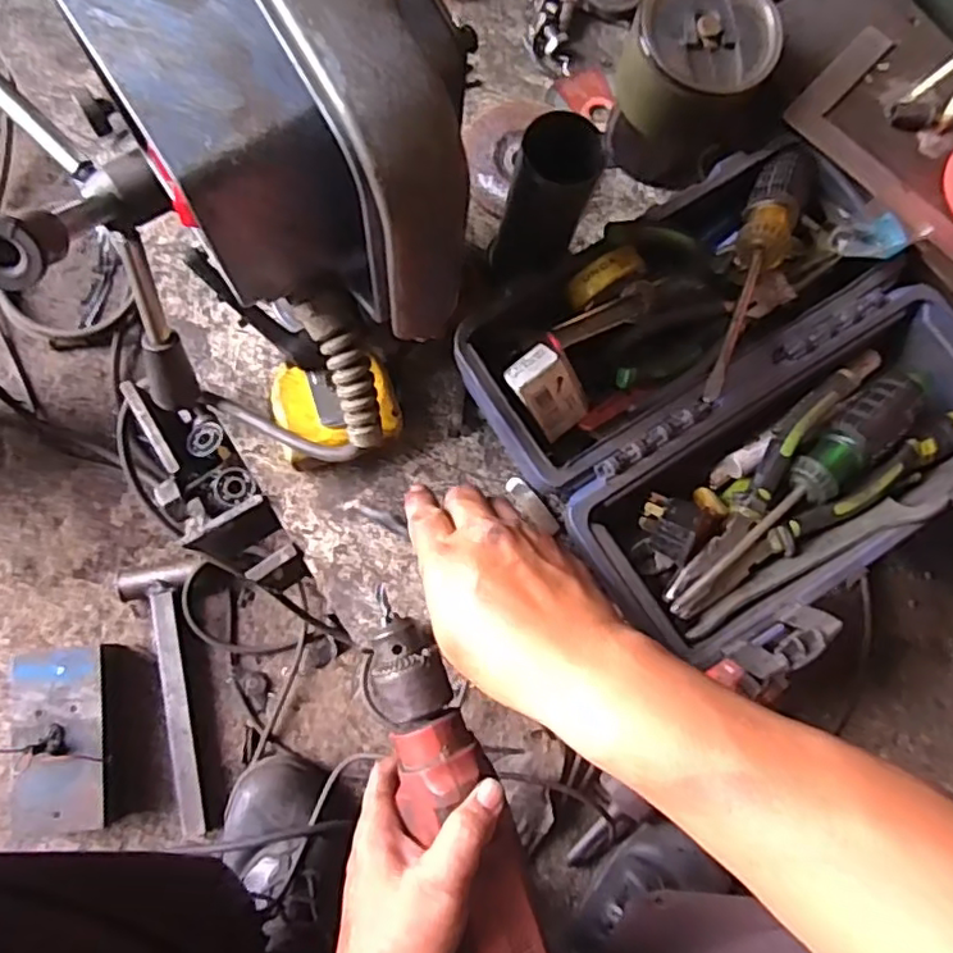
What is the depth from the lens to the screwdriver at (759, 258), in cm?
41.3
